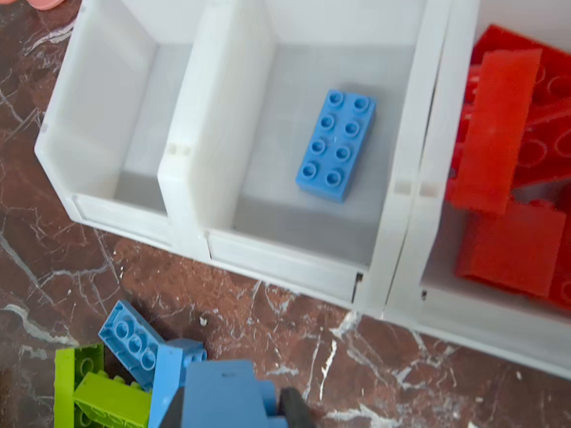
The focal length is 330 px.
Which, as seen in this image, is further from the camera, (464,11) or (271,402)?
(464,11)

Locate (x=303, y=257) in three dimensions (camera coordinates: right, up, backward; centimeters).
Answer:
(0.8, -2.3, -19.0)

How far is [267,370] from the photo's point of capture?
228mm

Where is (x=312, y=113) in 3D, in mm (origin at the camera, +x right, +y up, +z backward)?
(18, 69, -251)

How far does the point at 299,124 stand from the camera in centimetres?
25.1

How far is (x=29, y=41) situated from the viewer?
0.354m

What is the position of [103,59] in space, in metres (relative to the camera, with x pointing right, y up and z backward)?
(-0.143, 0.114, -0.241)

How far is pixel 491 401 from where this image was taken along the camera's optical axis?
0.660 ft

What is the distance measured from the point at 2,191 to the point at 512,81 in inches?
17.16

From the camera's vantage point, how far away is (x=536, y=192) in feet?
0.690

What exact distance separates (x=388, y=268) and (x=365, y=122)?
0.311 ft

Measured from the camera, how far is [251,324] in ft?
0.772

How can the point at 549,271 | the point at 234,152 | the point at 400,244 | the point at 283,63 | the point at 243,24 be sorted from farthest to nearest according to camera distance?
1. the point at 283,63
2. the point at 234,152
3. the point at 243,24
4. the point at 549,271
5. the point at 400,244

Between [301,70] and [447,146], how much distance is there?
0.142m

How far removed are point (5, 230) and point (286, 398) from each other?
371 mm

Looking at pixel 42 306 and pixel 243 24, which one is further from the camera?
pixel 42 306

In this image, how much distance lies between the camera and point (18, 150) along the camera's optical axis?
0.325 metres

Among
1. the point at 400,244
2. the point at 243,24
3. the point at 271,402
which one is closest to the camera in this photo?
the point at 271,402

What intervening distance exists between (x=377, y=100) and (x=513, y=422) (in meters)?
0.189

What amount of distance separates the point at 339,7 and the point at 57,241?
299mm

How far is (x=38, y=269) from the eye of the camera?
0.289 metres

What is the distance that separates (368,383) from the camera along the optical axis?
214 millimetres

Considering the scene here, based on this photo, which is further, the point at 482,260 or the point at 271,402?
the point at 482,260
